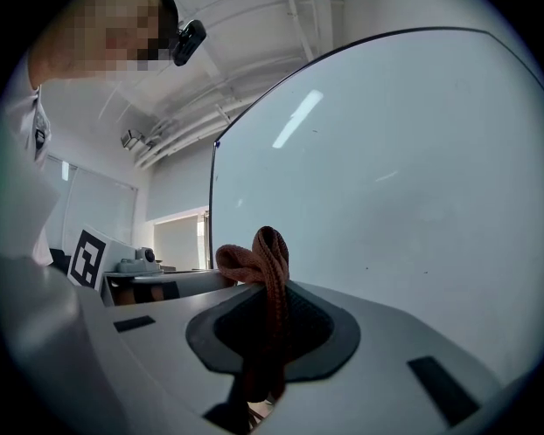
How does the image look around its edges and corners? Dark, with fisheye distortion
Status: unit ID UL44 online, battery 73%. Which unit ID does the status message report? UL44
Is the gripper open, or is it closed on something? Closed on the brown cloth
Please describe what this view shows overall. A fisheye view of an indoor room shows a grey table with a dark, angular object on it and a folded brown cloth in front of that. A large whiteboard fills the right side, and a person with a blurred face leans in at the upper left. A black and white square marker and some equipment are visible in the background.
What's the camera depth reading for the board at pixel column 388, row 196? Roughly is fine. approximately 14 centimeters
